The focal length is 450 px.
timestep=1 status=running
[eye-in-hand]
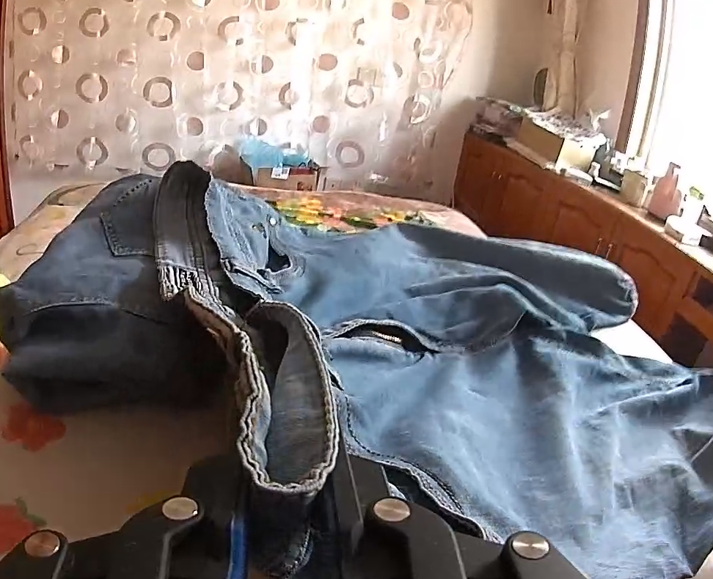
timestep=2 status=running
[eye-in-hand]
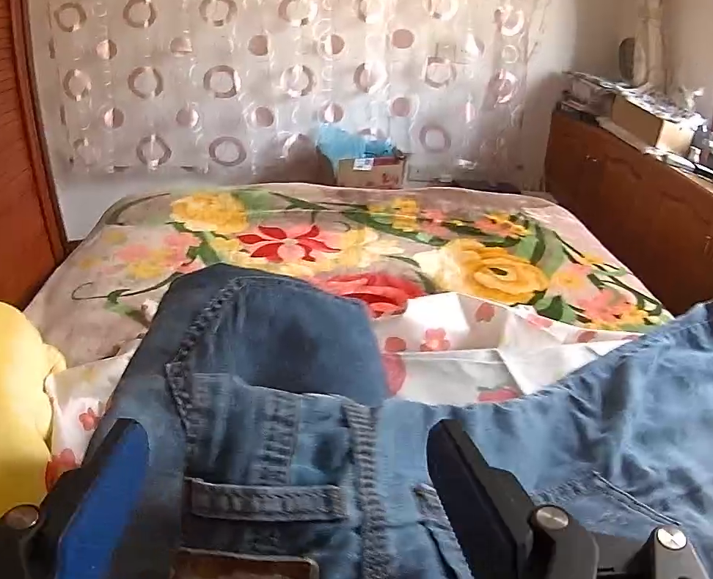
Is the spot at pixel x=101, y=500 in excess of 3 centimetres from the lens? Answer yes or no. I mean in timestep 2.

yes

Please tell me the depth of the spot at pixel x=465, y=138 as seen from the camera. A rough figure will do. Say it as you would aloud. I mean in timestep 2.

one hundred ninety-eight centimetres

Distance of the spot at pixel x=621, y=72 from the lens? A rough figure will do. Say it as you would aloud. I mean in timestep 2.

one hundred eighty-one centimetres

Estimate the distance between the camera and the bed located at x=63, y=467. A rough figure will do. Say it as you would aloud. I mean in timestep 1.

twenty centimetres

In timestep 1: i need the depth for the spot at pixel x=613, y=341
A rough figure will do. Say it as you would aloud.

forty-seven centimetres

